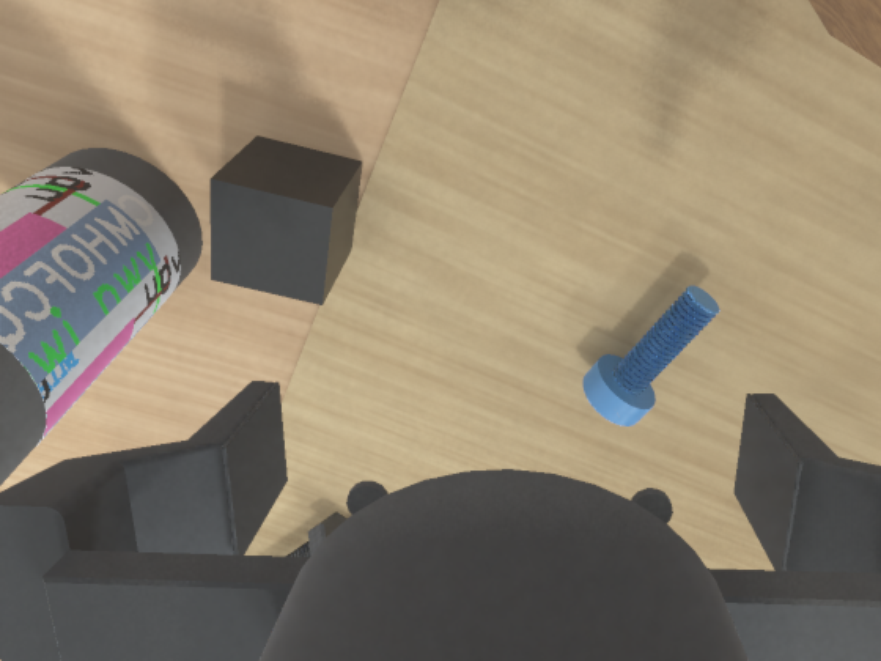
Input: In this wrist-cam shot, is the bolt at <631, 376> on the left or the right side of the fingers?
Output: right
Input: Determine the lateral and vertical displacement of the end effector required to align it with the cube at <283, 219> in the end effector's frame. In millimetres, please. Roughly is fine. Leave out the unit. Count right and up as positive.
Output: (-59, 36)
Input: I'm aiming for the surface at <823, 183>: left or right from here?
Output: right
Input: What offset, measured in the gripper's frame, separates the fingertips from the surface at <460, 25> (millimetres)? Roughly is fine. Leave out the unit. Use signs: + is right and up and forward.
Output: (-14, 84, 62)
